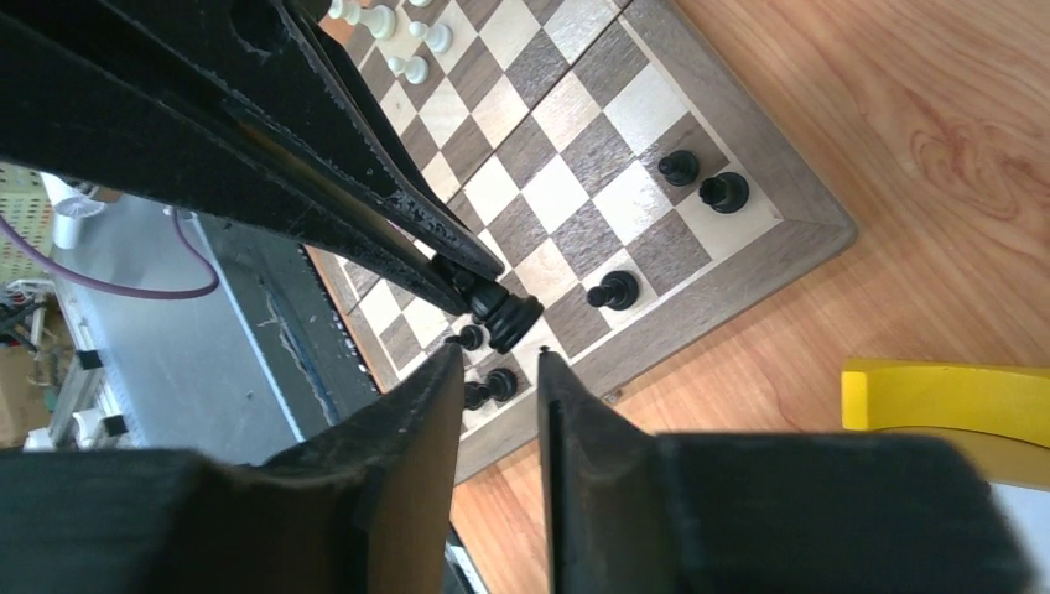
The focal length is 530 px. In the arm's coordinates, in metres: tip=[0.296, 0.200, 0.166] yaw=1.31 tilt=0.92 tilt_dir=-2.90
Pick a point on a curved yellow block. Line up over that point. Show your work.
Curved yellow block: pixel (986, 399)
Going straight down, the gripper lands at: (654, 306)
Offset right in the image ≈ 0.126 m
Offset up in the image ≈ -0.029 m
Image right, in the arm's axes = (cos(yaw), sin(yaw)) = (cos(1.31), sin(1.31)) = (0.258, 0.966)
Image up, in the arm's axes = (-sin(yaw), cos(yaw)) = (-0.966, 0.258)
Move = offset right · image right + offset up · image up = 0.126 · (0.258, 0.966) + (-0.029) · (-0.966, 0.258) = (0.061, 0.114) m
New position = tip + move = (0.296, 0.200) + (0.061, 0.114) = (0.357, 0.314) m
Length of the move = √(0.061² + 0.114²) = 0.129 m
Lined up before moving (within 0.02 m)? 0.129 ≥ 0.02, so no
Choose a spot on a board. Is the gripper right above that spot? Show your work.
Board: pixel (573, 87)
Going straight down, the gripper lands at: (654, 306)
Offset right in the image ≈ -0.042 m
Offset up in the image ≈ 0.109 m
Image right, in the arm's axes = (cos(yaw), sin(yaw)) = (cos(1.31), sin(1.31)) = (0.258, 0.966)
Image up, in the arm's axes = (-sin(yaw), cos(yaw)) = (-0.966, 0.258)
Move = offset right · image right + offset up · image up = -0.042 · (0.258, 0.966) + 0.109 · (-0.966, 0.258) = (-0.116, -0.012) m
New position = tip + move = (0.296, 0.200) + (-0.116, -0.012) = (0.180, 0.188) m
Length of the move = √((-0.116)² + (-0.012)²) = 0.117 m
Lined up (within 0.02 m)? 0.117 ≥ 0.02, so no
